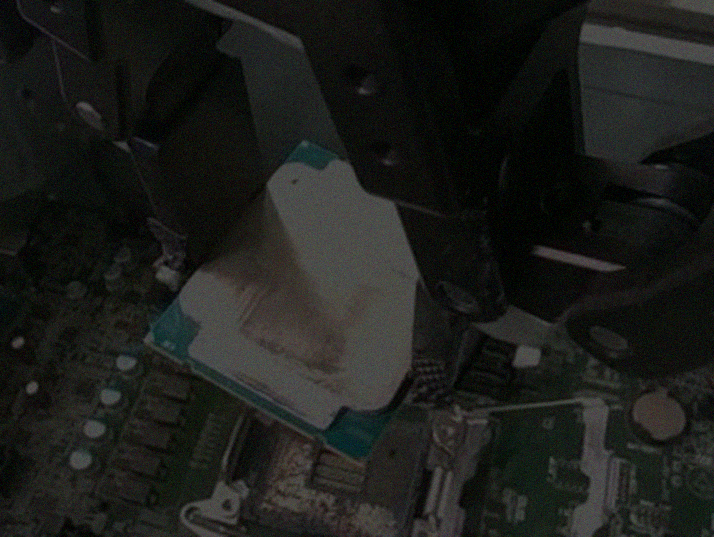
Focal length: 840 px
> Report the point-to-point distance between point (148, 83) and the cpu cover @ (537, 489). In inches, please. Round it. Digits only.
9
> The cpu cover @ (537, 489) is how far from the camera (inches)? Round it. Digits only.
12
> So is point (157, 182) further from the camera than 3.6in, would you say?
Yes
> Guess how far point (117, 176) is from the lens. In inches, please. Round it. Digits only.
14
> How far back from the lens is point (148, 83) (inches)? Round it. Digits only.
5
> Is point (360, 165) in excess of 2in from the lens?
Yes
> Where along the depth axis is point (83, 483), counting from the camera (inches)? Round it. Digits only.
12
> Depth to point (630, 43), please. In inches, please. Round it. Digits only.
9
